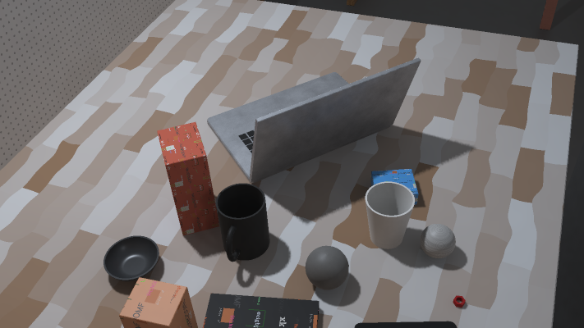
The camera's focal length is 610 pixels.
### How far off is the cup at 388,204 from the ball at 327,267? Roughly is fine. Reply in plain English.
That's roughly 7 inches.

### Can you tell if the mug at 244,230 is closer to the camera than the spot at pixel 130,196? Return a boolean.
True

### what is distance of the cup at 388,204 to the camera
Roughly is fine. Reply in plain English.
43 inches, roughly.

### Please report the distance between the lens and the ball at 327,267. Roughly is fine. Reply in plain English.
The depth is 38 inches.

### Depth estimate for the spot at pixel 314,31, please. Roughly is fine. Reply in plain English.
Looks like 64 inches.

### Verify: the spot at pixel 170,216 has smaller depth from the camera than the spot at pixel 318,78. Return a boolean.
True

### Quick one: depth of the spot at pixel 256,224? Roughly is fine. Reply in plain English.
The depth is 40 inches.

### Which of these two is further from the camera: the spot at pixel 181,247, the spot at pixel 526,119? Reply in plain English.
The spot at pixel 526,119 is further away.

